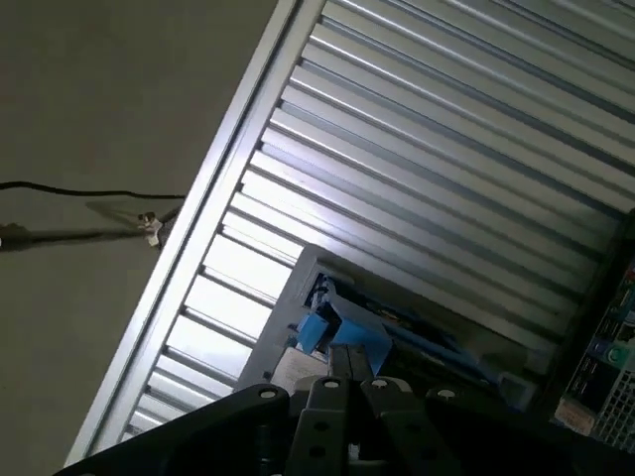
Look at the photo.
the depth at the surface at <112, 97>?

About 1081 mm.

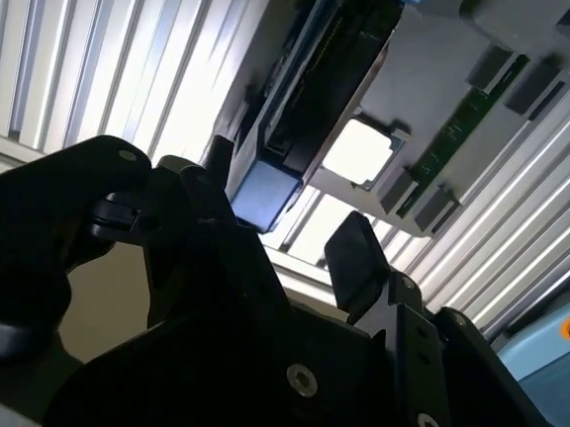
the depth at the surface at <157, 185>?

About 104 mm.

